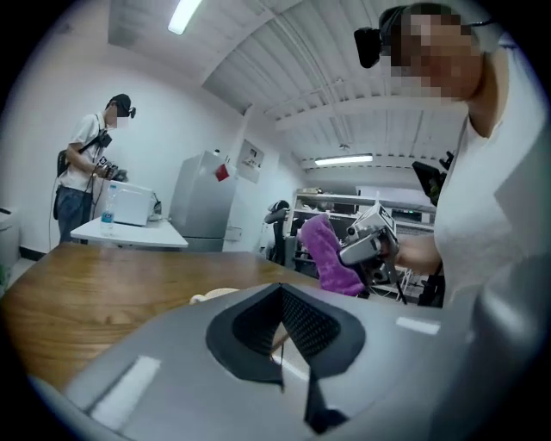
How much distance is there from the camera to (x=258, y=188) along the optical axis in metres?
2.390

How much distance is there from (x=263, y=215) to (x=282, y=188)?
0.979 m

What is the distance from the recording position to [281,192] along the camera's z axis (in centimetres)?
312.3

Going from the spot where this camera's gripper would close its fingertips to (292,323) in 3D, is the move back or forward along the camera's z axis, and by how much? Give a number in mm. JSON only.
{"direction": "back", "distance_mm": 23}

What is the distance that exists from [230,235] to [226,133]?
1.741 m

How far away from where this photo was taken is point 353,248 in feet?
0.572

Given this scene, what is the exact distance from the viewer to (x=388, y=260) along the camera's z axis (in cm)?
19.8

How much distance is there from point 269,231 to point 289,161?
6.330 feet

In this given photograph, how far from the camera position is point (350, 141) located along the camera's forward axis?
8.166 ft

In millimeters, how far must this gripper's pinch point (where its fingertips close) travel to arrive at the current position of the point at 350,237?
216

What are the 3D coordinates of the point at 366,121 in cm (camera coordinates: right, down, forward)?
(162.7, -183.1, 178.0)

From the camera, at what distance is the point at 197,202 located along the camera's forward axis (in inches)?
46.36

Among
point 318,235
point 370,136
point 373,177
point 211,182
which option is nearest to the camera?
point 318,235

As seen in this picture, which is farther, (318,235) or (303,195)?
(303,195)

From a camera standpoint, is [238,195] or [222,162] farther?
[238,195]

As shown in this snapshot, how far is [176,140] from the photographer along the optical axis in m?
1.333

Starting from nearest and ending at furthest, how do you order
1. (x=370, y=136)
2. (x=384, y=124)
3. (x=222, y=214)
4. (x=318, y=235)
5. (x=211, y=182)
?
(x=318, y=235) → (x=211, y=182) → (x=222, y=214) → (x=384, y=124) → (x=370, y=136)

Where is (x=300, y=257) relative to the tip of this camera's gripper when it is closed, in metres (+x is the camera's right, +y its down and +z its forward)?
(0.338, 0.518, 1.818)

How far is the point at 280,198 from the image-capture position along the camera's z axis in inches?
122.57

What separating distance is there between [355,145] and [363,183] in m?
1.204

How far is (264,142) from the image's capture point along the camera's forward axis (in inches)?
91.68

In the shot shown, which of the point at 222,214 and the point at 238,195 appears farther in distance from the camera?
the point at 238,195

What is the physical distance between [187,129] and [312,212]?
314.1 centimetres

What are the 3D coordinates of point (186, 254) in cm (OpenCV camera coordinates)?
(-45.0, 17.0, 54.8)

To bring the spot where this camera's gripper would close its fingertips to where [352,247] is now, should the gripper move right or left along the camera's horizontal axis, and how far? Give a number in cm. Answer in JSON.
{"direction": "right", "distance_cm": 10.2}

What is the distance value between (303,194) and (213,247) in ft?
9.033

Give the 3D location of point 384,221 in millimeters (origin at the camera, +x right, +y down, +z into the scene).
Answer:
(205, 4, 210)
